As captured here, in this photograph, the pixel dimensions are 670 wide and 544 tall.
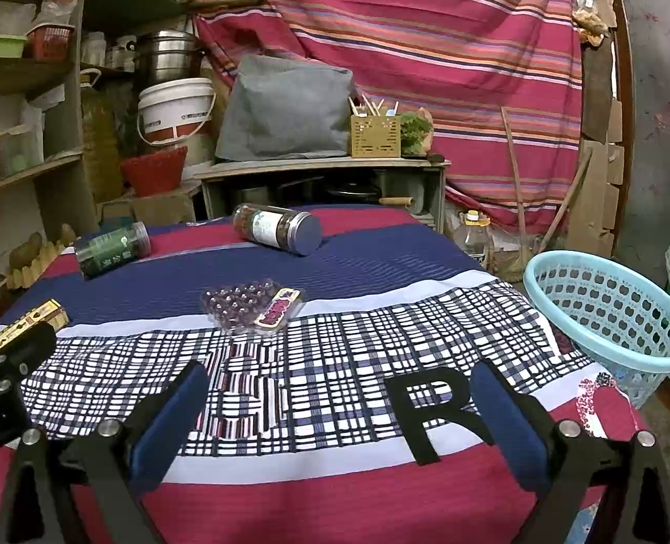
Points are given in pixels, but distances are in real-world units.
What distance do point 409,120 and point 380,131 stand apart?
0.205 meters

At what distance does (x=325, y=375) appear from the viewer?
0.232m

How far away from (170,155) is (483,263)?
1198 mm

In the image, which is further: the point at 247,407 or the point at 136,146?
the point at 136,146

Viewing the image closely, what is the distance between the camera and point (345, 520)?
12.8 cm

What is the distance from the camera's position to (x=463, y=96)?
3.850 feet

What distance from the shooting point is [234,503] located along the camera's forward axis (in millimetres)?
136

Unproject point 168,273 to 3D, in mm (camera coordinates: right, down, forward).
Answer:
(-234, 3, 406)

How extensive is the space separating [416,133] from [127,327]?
106.5cm

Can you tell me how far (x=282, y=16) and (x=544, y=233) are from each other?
1624 mm

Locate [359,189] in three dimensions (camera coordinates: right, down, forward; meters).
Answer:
(0.079, -0.259, 0.989)

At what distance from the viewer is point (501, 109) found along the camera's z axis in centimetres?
122.4

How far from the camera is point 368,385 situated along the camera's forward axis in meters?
0.220

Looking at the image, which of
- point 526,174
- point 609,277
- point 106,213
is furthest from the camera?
point 526,174

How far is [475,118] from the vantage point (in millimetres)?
1240

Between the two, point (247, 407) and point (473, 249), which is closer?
point (247, 407)

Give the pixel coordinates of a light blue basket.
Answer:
[612,321]

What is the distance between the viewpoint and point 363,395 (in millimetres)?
211
